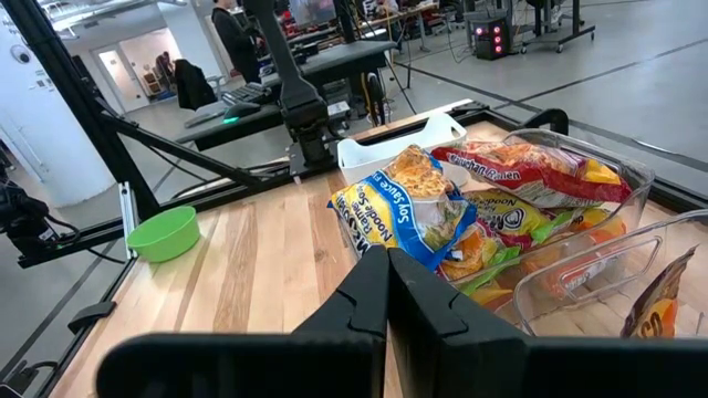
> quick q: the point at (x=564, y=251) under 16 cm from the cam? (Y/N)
N
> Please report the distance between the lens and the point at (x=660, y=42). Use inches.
About 140.6 in from the camera.
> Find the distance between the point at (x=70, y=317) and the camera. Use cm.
About 218.5 cm.
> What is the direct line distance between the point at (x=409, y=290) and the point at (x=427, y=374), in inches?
Roughly 0.6 in in a straight line.
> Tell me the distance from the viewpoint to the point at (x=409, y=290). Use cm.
7.5 cm from the camera.
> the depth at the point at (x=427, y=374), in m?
0.065 m from the camera.
